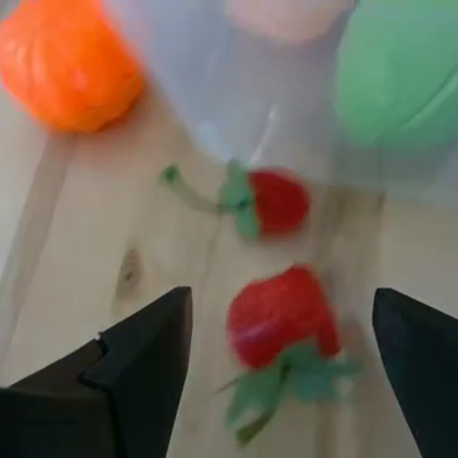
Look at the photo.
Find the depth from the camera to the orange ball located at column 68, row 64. 136mm
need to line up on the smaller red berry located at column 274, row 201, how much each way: 1mm left, 20mm up
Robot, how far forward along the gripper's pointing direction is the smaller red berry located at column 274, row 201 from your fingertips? 31mm
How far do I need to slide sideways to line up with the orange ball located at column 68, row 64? 70mm left
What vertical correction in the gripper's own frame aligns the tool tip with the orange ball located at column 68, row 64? 62mm up
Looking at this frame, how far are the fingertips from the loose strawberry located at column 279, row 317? 3mm
